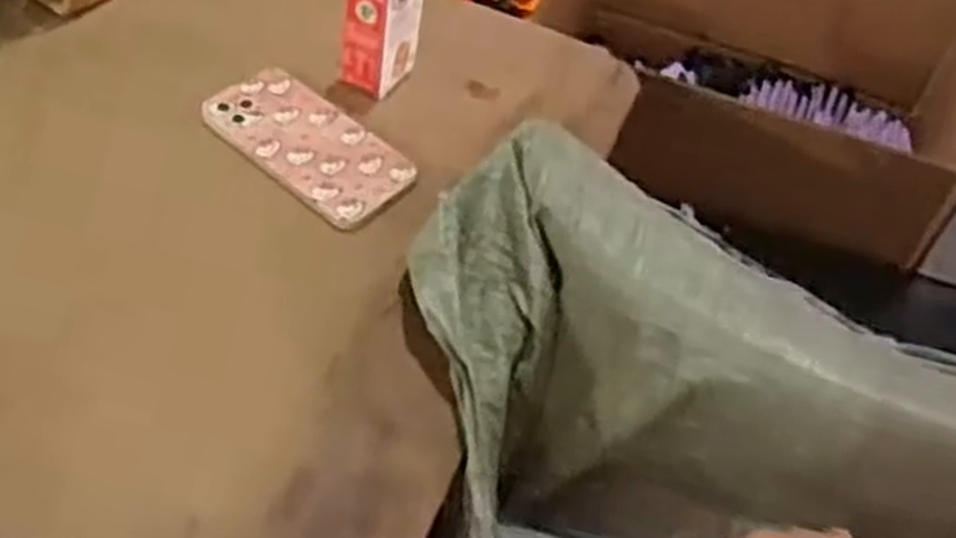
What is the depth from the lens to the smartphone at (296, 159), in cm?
77.4
